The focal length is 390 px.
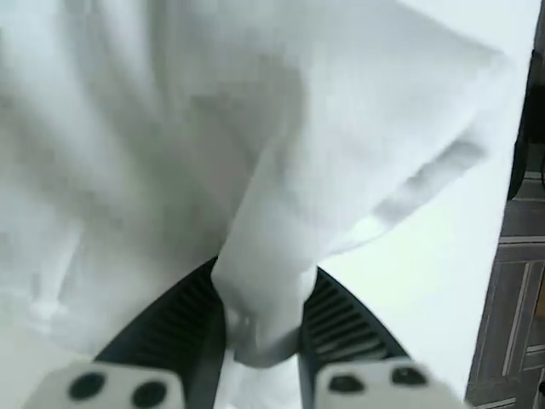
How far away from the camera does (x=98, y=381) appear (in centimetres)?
7.4

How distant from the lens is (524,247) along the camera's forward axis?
1216 mm

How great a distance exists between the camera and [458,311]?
26.5cm

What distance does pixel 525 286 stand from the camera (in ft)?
4.127

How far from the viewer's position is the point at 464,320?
26.9 centimetres

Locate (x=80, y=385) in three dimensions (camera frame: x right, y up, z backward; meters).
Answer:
(-0.035, -0.035, -0.073)

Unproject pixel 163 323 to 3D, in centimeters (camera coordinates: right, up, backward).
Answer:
(-2.6, -3.1, -9.5)

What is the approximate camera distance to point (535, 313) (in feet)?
4.282

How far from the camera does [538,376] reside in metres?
1.403

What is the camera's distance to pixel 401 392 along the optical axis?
0.072 metres

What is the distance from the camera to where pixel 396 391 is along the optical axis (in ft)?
0.237

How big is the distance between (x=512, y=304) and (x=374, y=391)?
1.446 meters

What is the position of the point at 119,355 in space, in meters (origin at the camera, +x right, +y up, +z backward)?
(-0.032, -0.034, -0.084)
